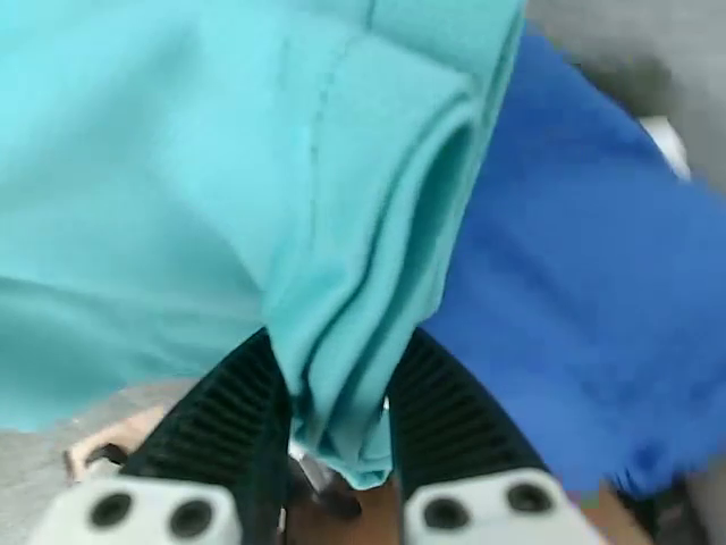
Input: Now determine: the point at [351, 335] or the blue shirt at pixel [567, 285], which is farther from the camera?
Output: blue shirt at pixel [567, 285]
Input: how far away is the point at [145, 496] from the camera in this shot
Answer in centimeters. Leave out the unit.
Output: 7.5
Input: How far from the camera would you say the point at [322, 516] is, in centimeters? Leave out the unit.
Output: 36.4
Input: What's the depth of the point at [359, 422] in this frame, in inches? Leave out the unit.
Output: 4.8
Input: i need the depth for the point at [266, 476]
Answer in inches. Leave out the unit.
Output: 3.6
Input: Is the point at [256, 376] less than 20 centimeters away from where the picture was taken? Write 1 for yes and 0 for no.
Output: 1
